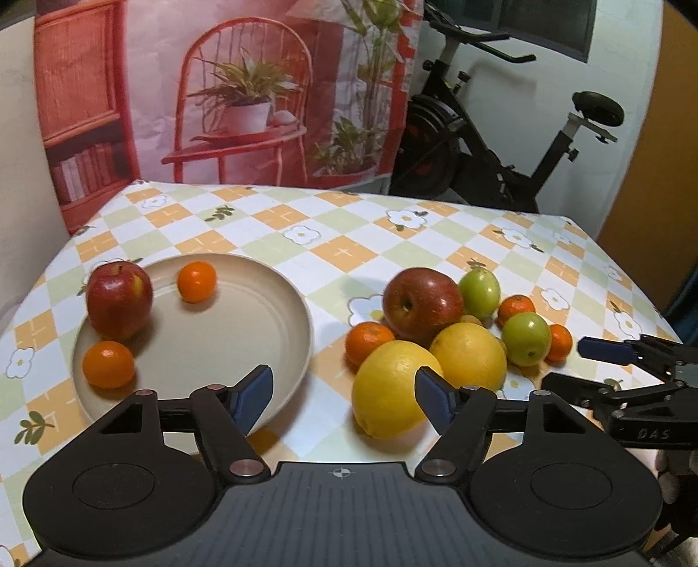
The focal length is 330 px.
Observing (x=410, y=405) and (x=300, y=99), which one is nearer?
(x=410, y=405)

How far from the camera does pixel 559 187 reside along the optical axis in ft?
3.884

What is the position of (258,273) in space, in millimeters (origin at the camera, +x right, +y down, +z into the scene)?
(-76, -20, 289)

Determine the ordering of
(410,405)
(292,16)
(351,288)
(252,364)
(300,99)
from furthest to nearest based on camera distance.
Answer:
(300,99), (292,16), (351,288), (252,364), (410,405)

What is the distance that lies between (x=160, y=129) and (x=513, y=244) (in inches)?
30.34

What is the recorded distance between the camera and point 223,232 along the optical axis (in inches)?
14.72

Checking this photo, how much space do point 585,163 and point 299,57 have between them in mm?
1221

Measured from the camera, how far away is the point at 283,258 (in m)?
0.346

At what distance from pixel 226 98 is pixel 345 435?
32.15 inches

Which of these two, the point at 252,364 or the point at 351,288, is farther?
the point at 351,288

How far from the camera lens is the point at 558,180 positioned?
3.853ft

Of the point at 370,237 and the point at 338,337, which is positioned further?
the point at 370,237

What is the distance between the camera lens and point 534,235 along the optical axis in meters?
0.473

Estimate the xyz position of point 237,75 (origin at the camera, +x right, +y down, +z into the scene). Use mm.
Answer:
(-265, -558, 662)

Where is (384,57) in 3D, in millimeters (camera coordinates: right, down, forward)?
(154, -859, 944)

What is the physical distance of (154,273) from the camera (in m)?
0.273

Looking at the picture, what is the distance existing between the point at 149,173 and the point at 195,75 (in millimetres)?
263

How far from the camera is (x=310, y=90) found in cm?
84.9

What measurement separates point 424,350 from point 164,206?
0.413 metres

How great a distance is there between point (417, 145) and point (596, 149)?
2.715ft

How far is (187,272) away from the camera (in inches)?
10.17

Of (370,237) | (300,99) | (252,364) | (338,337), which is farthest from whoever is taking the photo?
(300,99)

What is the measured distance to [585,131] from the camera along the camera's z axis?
3.196 feet
